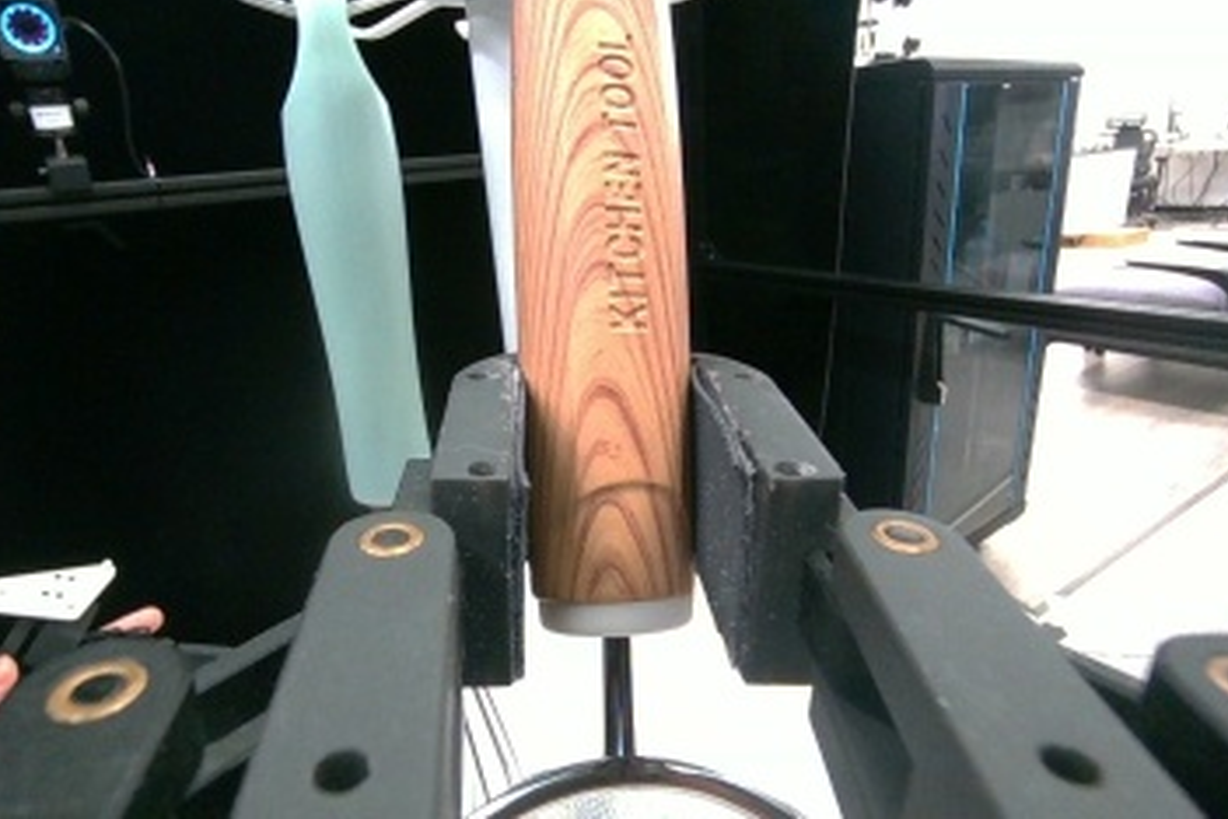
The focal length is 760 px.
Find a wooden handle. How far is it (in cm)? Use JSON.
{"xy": [596, 148], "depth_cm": 10.4}
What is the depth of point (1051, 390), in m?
2.95
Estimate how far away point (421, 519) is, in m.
0.08
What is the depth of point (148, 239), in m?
1.09
